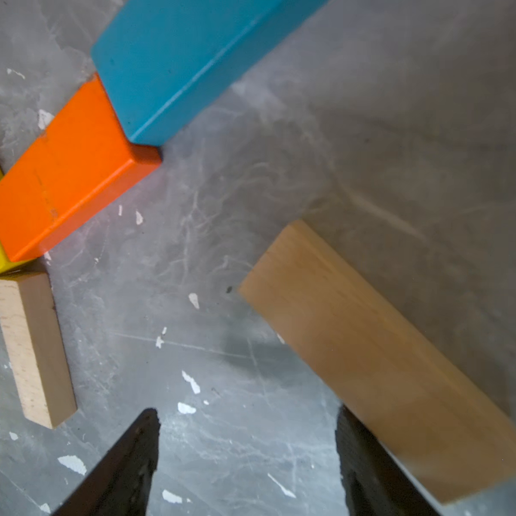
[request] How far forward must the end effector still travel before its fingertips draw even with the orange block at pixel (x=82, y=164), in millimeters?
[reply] 43
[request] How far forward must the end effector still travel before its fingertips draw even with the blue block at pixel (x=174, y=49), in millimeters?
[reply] 30
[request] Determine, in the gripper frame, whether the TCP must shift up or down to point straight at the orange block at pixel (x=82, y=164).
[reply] up
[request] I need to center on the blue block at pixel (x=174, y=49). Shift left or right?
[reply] left
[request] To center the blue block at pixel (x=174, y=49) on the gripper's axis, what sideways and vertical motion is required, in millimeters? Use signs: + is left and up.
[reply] (19, 100)
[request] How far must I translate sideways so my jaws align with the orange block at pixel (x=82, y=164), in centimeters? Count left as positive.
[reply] 5.8
